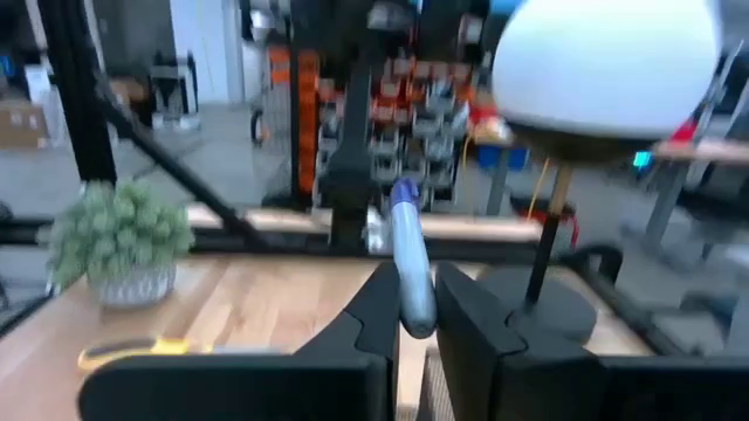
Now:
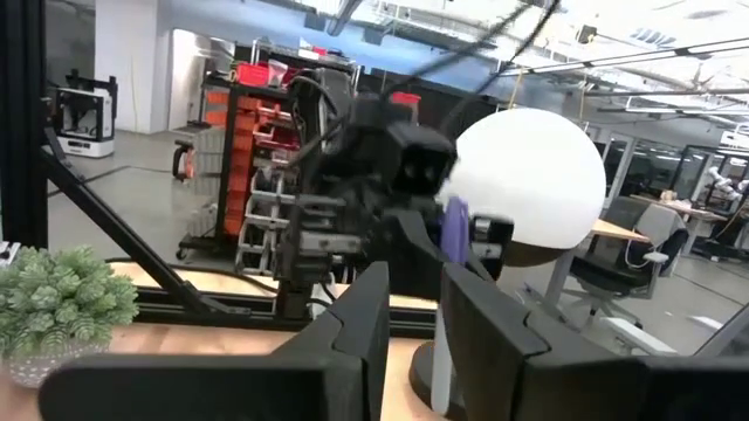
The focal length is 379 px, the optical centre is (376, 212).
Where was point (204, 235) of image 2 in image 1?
[282, 192]
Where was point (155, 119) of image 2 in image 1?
[232, 91]
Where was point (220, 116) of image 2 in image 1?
[283, 74]
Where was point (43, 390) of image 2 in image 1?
on the gripper
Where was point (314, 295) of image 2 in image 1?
[369, 220]
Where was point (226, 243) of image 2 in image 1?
[302, 198]
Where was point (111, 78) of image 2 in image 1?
[189, 54]
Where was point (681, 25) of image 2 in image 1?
out of view
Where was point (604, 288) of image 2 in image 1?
[724, 219]
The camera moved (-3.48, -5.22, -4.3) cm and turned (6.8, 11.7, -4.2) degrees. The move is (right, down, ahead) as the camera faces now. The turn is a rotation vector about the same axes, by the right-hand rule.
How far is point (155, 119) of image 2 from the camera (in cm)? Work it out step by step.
In image 1: (232, 91)
Lens distortion: small
Corrected for the turn = (232, 91) rotated by (-6.8, -11.7, 4.2) degrees = (150, 116)
Disparity in x = 150 - 155 = -5 px, too small to triangulate
Depth ~ 505.0 cm
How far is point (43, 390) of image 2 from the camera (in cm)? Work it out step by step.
In image 1: it moves with the camera, so can't triangulate
Depth ~ 3.5 cm
